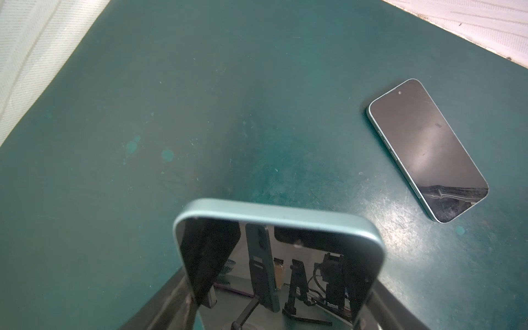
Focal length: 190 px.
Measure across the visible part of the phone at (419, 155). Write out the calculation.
Physical span ≈ 7.7 cm
Edge pixels: (400, 168), (454, 134)
Apparent span = √((454 − 400)² + (168 − 134)²) = 64 px
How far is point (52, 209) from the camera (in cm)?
21.1
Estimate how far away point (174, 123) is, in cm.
22.4
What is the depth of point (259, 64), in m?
0.23
